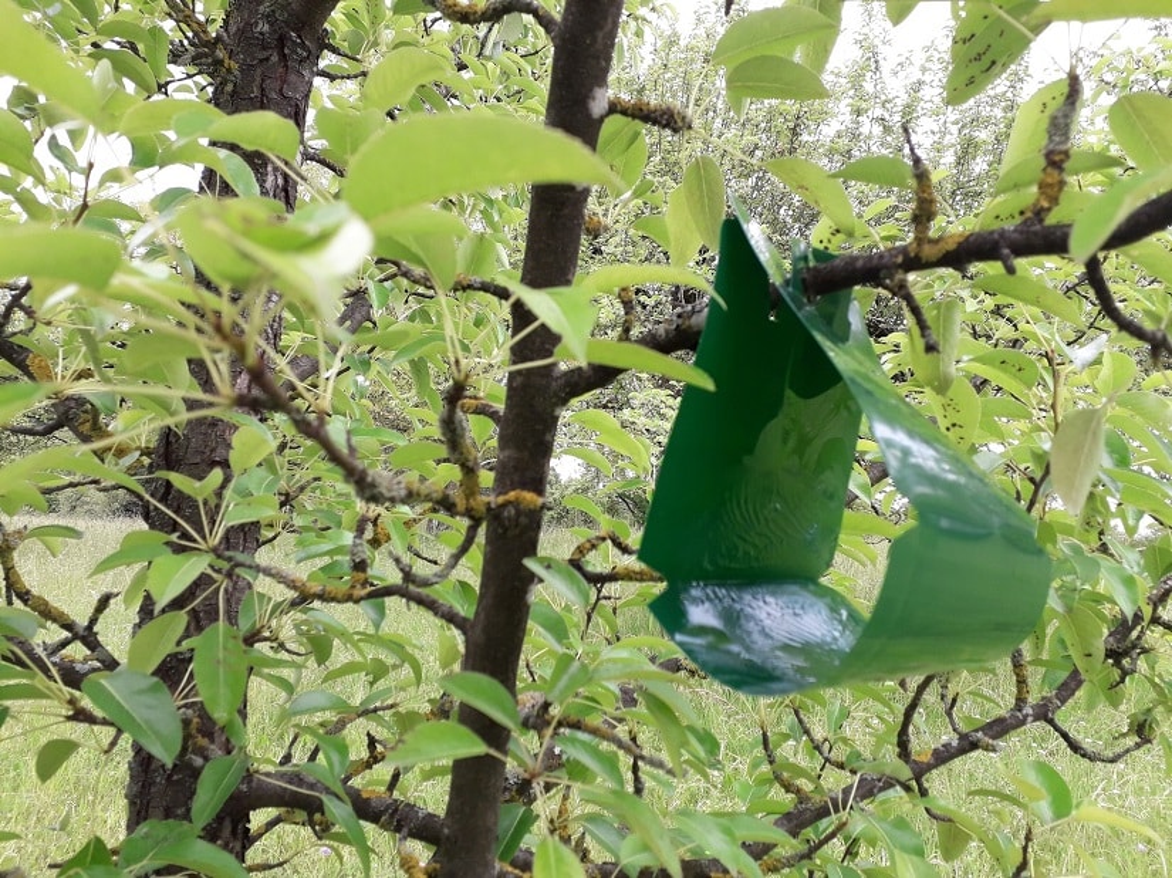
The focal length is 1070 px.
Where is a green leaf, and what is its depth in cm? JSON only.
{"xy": [465, 161], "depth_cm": 24.7}
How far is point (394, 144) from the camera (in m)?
0.24
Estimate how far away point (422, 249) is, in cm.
36.3
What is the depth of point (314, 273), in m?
0.21
